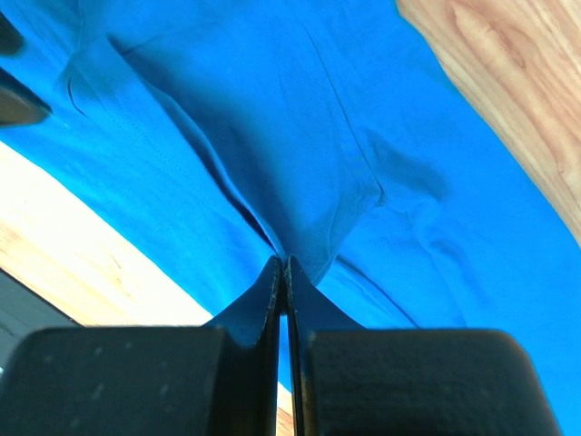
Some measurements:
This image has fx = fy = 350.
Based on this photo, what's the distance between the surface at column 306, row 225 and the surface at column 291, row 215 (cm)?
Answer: 1.1 centimetres.
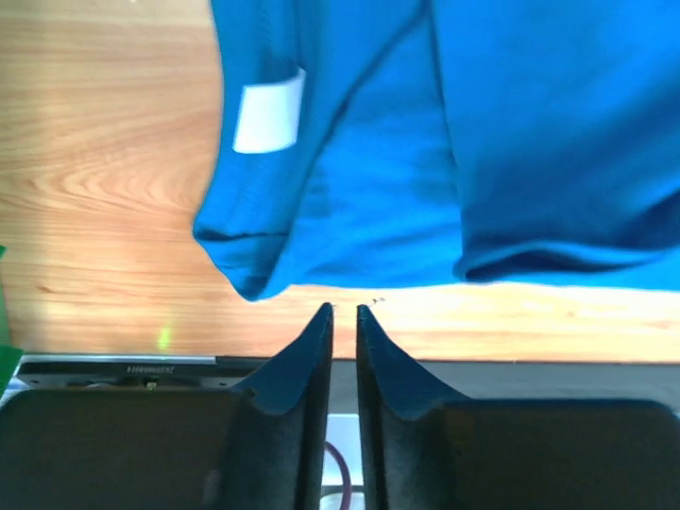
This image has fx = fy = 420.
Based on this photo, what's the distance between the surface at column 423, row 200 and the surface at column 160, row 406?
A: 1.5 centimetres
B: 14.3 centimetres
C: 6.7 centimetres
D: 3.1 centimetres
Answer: B: 14.3 centimetres
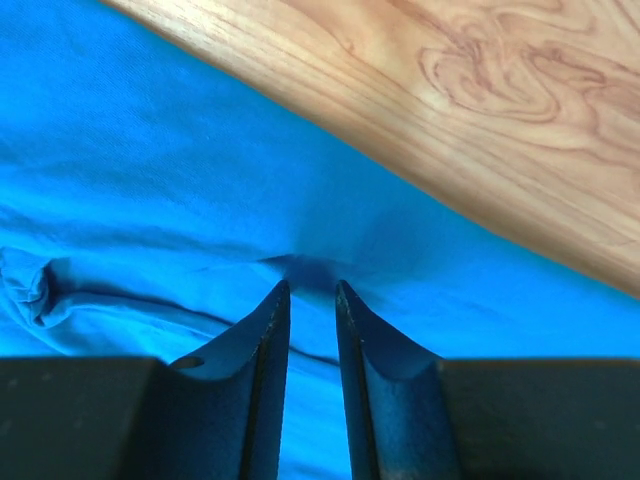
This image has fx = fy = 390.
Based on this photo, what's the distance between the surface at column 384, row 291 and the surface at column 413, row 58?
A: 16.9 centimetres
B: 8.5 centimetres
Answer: B: 8.5 centimetres
